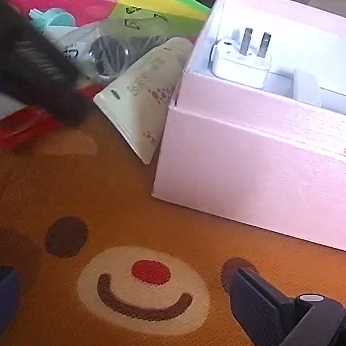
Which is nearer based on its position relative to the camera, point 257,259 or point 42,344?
point 42,344

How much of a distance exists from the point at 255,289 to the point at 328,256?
106 mm

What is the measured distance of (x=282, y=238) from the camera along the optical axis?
0.211 m

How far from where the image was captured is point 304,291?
18.7cm

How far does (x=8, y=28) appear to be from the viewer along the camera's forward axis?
126mm

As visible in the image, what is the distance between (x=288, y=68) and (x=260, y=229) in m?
0.187

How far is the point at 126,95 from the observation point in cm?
23.9

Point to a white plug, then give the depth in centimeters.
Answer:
[239,60], 32.8 centimeters

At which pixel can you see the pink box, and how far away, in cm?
(325, 178), 18.9 cm

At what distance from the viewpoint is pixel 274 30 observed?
1.104 ft

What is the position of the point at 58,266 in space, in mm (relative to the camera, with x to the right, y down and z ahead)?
(-46, 38, 173)

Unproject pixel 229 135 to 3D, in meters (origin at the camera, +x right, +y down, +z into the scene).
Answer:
(0.024, -0.016, 0.188)

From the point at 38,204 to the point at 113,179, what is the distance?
0.042 metres

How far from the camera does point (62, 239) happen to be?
18.4 centimetres

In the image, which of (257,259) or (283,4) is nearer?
(257,259)

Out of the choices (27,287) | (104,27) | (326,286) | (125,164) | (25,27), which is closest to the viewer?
(25,27)

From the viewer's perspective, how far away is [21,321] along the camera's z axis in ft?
0.488

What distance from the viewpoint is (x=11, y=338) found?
14.3 centimetres

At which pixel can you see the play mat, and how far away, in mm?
(57,197), 204 mm

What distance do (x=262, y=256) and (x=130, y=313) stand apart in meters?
0.069
